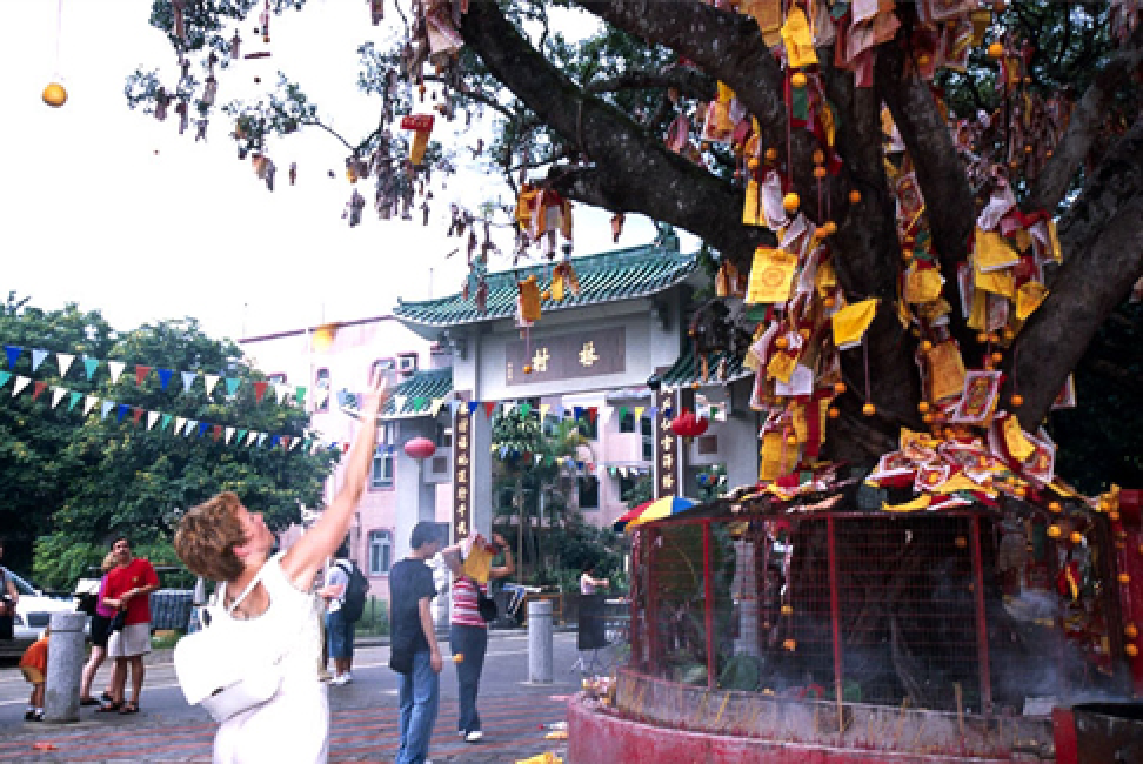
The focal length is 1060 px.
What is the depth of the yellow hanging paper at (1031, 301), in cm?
712.9
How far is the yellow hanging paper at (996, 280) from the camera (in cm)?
695.3
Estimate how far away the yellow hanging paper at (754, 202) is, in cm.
680.9
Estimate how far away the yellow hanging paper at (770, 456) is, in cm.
751.6
